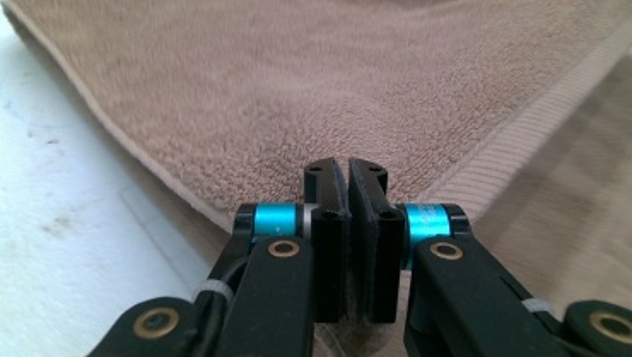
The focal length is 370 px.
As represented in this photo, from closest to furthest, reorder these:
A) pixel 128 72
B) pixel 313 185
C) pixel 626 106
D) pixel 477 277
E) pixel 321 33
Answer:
pixel 477 277, pixel 313 185, pixel 128 72, pixel 321 33, pixel 626 106

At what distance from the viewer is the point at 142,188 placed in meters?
0.183

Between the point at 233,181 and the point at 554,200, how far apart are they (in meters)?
0.174

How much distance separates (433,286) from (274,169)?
11.3 centimetres

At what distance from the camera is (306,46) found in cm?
23.6

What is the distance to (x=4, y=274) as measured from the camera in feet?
0.496

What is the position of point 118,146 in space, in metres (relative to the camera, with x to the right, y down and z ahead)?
(-0.107, -0.018, 0.198)

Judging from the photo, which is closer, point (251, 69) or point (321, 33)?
point (251, 69)

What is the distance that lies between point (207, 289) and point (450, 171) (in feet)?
0.422

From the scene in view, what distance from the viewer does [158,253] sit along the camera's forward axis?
6.45 inches

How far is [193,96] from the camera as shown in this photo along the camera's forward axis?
0.202m

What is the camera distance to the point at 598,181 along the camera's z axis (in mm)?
219

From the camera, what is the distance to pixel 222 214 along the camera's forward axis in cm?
14.9

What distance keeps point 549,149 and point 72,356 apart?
268mm

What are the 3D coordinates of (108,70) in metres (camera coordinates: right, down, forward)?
(-0.120, -0.062, 0.209)

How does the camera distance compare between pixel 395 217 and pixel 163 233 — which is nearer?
pixel 395 217

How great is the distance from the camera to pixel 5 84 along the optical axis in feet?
0.711

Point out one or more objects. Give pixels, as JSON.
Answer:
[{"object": "flat ribbed hem", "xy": [533, 122]}]
